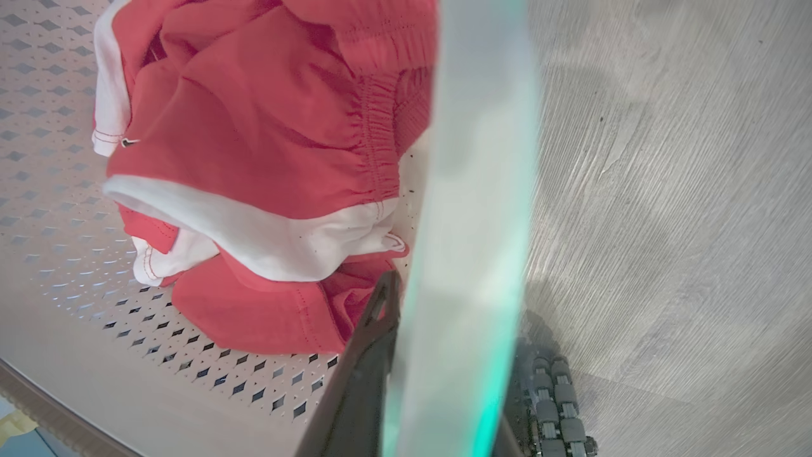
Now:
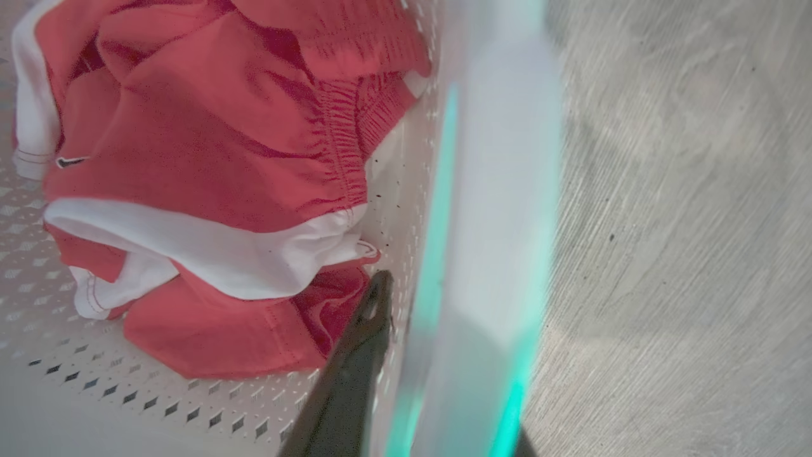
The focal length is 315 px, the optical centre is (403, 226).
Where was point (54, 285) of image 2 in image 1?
hidden
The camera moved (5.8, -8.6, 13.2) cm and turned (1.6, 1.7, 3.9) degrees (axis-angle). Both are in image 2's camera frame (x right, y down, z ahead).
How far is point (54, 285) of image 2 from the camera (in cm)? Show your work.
Match in image 1: hidden, so can't triangulate
Depth by eye ≈ 19.4 cm
